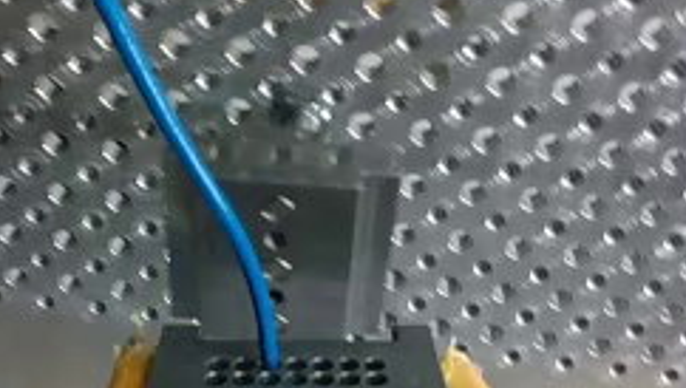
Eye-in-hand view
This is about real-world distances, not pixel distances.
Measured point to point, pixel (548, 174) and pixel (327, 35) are 3.4 inches apart.
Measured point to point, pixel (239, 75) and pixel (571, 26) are 3.9 inches apart.
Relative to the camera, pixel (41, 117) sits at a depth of 10.9 inches.
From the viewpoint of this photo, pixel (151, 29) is 10.3 inches away.
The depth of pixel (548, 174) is 11.3 inches.
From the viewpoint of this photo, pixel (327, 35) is 10.3 inches away.
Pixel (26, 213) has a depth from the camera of 11.8 inches.
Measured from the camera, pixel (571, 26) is 10.2 inches away.
